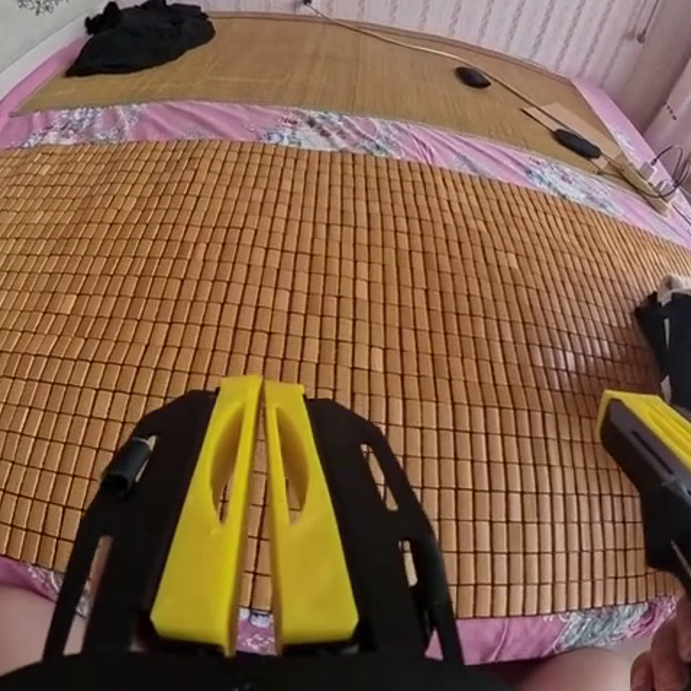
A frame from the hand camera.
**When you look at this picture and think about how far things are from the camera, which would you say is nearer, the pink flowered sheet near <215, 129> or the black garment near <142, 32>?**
the pink flowered sheet

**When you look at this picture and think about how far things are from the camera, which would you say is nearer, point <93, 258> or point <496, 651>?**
point <496, 651>

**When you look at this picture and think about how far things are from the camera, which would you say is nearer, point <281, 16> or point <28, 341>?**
point <28, 341>

